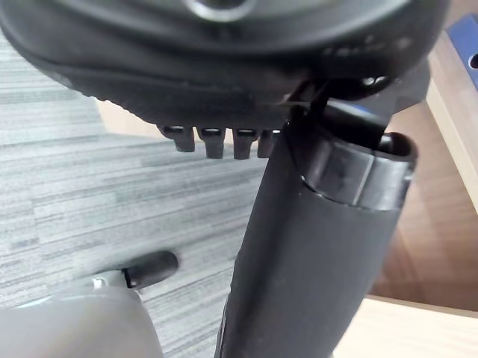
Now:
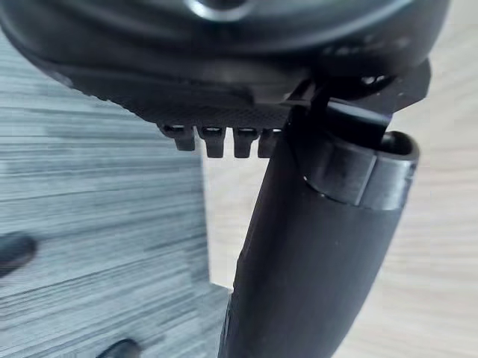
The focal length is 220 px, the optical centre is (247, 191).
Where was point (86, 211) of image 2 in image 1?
[178, 227]
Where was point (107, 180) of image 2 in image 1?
[191, 198]
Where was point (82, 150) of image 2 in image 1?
[169, 173]
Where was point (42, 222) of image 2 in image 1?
[146, 240]
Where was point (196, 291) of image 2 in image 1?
hidden
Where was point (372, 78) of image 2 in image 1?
on the gripper
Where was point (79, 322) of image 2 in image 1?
[184, 330]
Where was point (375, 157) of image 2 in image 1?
on the gripper
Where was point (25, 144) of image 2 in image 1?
[126, 174]
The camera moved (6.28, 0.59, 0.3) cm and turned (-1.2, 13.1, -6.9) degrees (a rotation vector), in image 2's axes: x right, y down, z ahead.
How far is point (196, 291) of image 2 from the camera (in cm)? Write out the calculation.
In image 1: hidden, so can't triangulate
Estimated depth ≈ 63.7 cm
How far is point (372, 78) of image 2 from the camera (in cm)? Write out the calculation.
In image 1: it moves with the camera, so can't triangulate
Estimated depth ≈ 5.2 cm
